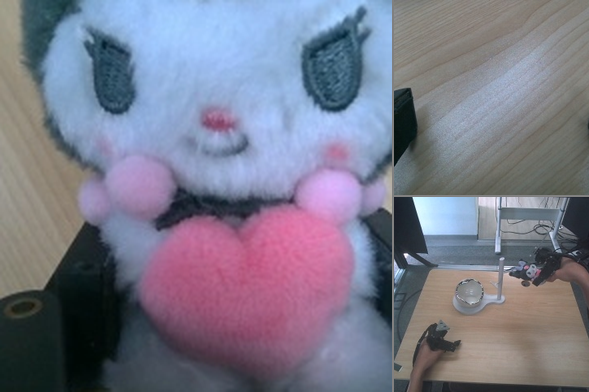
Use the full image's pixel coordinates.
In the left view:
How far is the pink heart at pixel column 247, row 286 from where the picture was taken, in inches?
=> 2.5
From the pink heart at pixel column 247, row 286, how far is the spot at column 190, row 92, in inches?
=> 1.1
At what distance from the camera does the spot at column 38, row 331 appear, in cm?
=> 6.2
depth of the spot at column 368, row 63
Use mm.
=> 62
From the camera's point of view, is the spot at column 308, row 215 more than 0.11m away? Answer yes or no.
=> no
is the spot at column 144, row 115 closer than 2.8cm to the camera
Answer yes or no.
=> no
